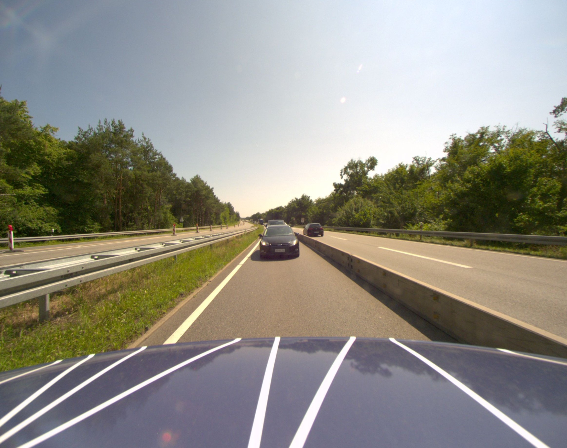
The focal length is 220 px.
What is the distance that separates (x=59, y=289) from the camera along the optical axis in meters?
2.88

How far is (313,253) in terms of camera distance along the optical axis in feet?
39.6

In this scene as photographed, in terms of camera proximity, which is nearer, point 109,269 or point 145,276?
point 109,269

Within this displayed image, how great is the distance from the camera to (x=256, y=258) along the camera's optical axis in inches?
423

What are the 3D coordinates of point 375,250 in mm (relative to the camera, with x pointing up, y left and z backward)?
(-1467, -5094, -12465)

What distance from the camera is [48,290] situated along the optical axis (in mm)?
2674

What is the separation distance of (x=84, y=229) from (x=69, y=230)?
140cm

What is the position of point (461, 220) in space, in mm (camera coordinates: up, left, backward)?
(206, -12415, -15896)

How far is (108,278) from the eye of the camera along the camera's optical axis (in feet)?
12.3

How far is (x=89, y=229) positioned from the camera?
27.1m

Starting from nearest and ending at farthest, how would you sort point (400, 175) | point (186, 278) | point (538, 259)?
1. point (186, 278)
2. point (538, 259)
3. point (400, 175)

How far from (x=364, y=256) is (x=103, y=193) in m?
32.1

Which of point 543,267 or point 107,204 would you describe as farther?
point 107,204

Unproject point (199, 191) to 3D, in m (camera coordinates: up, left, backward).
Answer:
(8.94, 23.41, -61.21)

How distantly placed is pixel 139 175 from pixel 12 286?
115ft

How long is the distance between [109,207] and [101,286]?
34.9 metres

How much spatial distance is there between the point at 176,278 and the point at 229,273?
2.07 m

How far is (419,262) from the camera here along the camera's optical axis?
863 centimetres

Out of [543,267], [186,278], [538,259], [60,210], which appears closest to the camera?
[186,278]

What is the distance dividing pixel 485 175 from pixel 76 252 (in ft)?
82.2

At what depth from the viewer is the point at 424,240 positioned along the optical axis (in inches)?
624

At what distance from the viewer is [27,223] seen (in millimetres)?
20781
